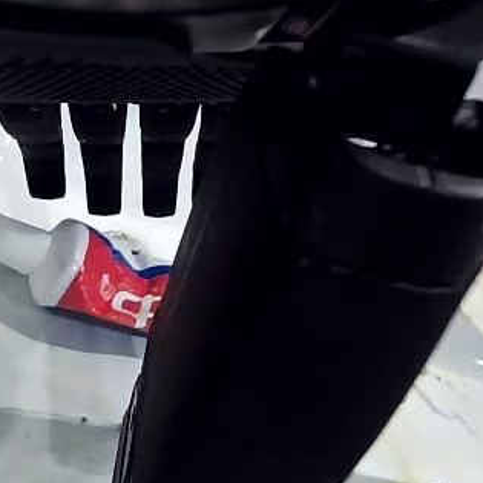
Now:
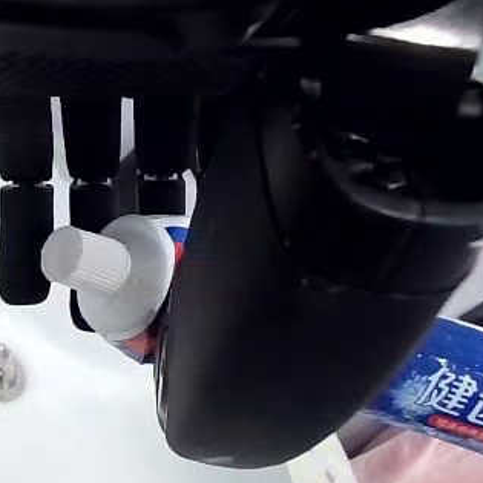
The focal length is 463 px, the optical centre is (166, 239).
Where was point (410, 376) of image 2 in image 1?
out of view
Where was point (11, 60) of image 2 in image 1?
on the gripper
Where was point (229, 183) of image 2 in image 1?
on the gripper
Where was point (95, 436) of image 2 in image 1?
hidden
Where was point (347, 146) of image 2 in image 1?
on the gripper
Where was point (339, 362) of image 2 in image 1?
on the gripper
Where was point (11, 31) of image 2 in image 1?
on the gripper
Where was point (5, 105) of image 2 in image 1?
on the gripper
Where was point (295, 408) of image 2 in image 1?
on the gripper
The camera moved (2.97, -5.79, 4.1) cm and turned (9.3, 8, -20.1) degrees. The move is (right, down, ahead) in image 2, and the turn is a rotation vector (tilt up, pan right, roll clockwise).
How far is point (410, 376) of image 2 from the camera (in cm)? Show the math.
Match in image 1: out of view, so can't triangulate
Estimated depth: about 11.3 cm
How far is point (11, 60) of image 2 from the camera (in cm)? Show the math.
Match in image 1: it moves with the camera, so can't triangulate
Estimated depth: about 7.0 cm
